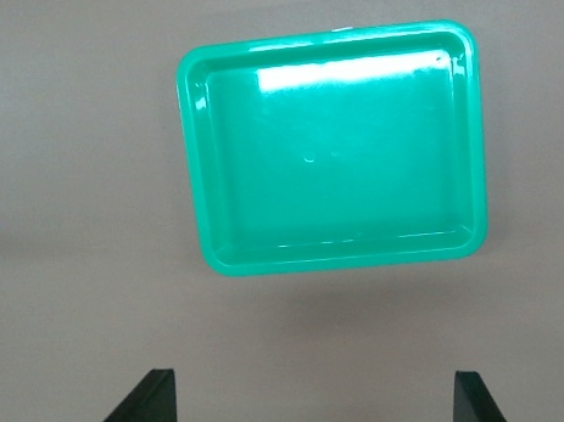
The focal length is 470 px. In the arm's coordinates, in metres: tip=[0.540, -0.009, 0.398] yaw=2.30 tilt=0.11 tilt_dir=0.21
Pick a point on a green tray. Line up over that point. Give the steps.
Green tray: pixel (331, 148)
Spot straight below the gripper: (356, 192)
Error right in the image ~ -0.028 m
Error up in the image ~ 0.052 m
Image right, in the arm's axes = (cos(yaw), sin(yaw)) = (cos(2.30), sin(2.30)) = (-0.666, 0.746)
Image up, in the arm's axes = (-sin(yaw), cos(yaw)) = (-0.746, -0.666)
Move = error right * image right + error up * image up = -0.028 * (-0.666, 0.746) + 0.052 * (-0.746, -0.666) = (-0.020, -0.056) m
New position = tip + move = (0.540, -0.009) + (-0.020, -0.056) = (0.520, -0.065) m
Length of the move = sqrt((-0.020)**2 + (-0.056)**2) = 0.059 m
Lined up before the move (within 0.02 m)? 0.059 >= 0.02, so no
